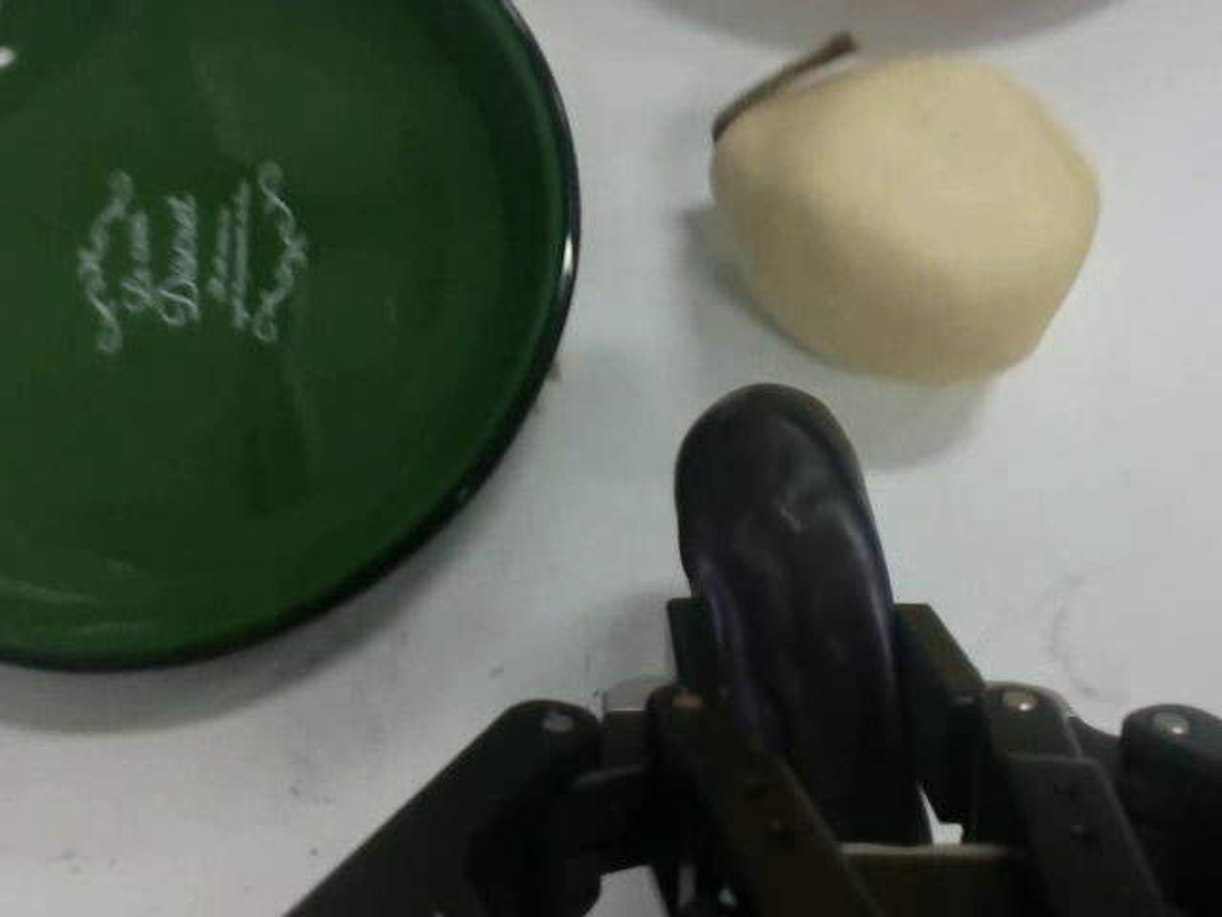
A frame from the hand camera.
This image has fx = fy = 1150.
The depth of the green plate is 0.306m.
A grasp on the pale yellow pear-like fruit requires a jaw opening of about 0.087m.
